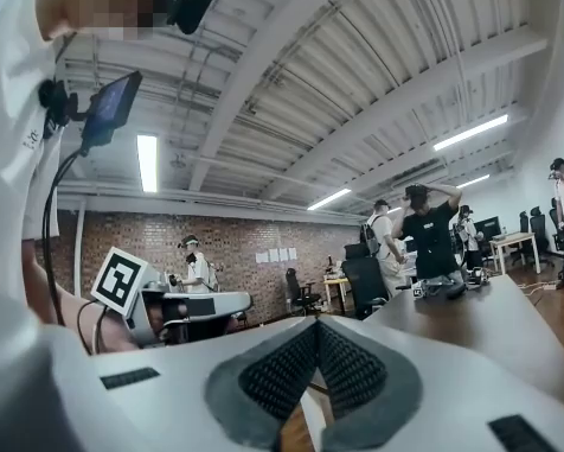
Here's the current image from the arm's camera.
The spot at (332, 90) sits 1.77 meters from the camera.
Of the spot at (305, 297) and the spot at (327, 235), the lower depth value goes to the spot at (305, 297).
Going straight from the spot at (385, 96) to the spot at (305, 297) covers 3.76 meters.
